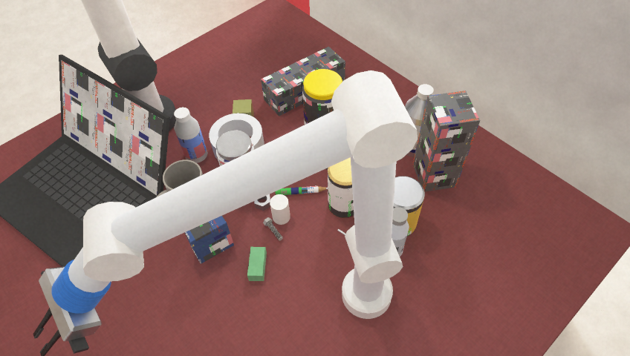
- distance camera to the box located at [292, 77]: 113.8 cm
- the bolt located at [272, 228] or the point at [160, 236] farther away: the bolt located at [272, 228]
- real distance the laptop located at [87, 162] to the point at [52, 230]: 16.9 cm
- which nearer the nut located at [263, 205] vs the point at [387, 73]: the nut located at [263, 205]
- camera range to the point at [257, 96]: 120.2 cm
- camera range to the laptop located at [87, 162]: 107.6 cm
